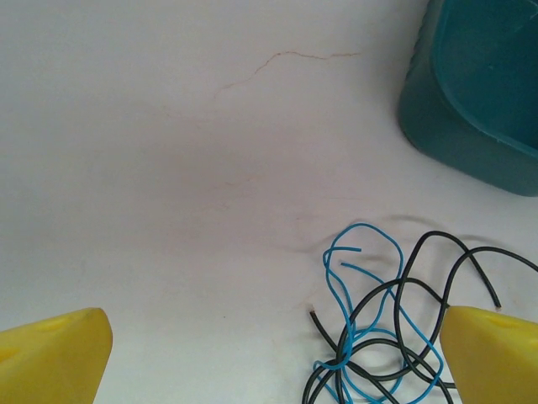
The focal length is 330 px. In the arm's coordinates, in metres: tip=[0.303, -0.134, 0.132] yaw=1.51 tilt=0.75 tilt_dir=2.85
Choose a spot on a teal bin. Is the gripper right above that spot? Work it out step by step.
Teal bin: pixel (462, 92)
Going straight down, the gripper lands at: (235, 309)
Gap right in the picture ≈ 0.183 m
Gap up in the picture ≈ 0.168 m
Picture right, in the arm's axes = (cos(yaw), sin(yaw)) = (cos(1.51), sin(1.51)) = (0.061, 0.998)
Picture up, in the arm's axes = (-sin(yaw), cos(yaw)) = (-0.998, 0.061)
Move = gap right * picture right + gap up * picture up = 0.183 * (0.061, 0.998) + 0.168 * (-0.998, 0.061) = (-0.157, 0.193) m
Goal = tip + move = (0.303, -0.134) + (-0.157, 0.193) = (0.146, 0.059) m
Distance to move = sqrt((-0.157)^2 + 0.193^2) = 0.249 m
Lined up (within 0.02 m)? 0.249 >= 0.02, so no
